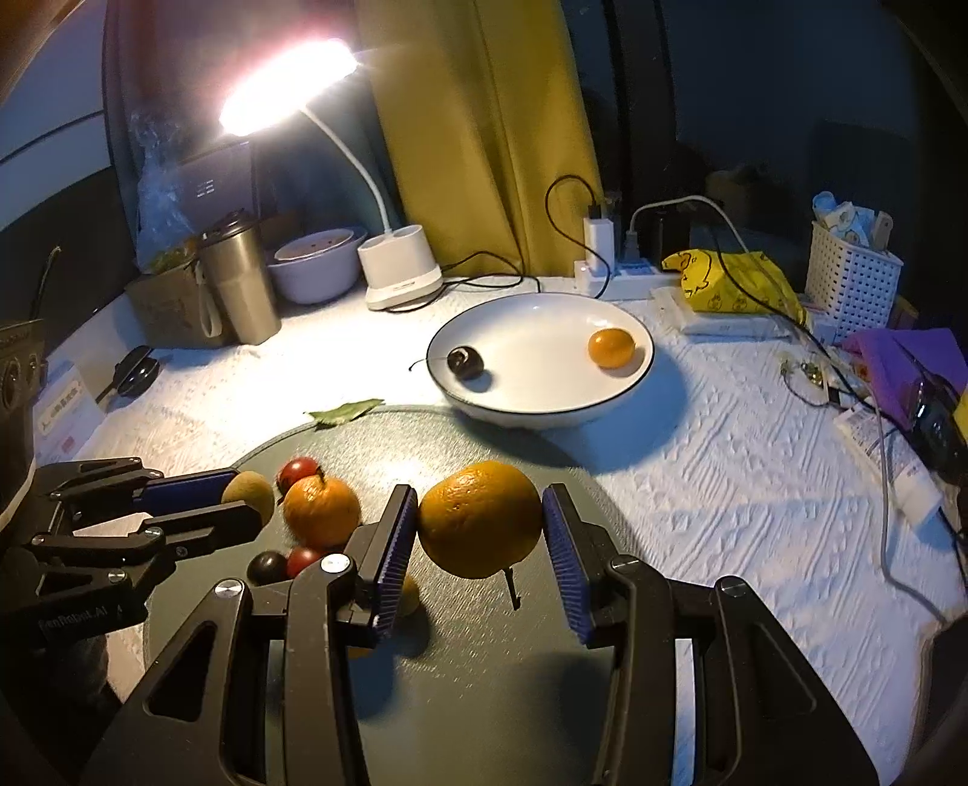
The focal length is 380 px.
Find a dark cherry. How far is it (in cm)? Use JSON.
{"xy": [464, 362], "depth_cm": 28.1}
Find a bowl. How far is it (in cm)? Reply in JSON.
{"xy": [642, 374], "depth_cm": 23.2}
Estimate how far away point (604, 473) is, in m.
0.213
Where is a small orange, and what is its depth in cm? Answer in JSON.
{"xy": [611, 347], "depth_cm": 26.7}
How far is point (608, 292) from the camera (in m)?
0.383
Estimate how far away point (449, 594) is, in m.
0.164
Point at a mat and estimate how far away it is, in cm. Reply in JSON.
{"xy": [484, 696], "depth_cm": 12.2}
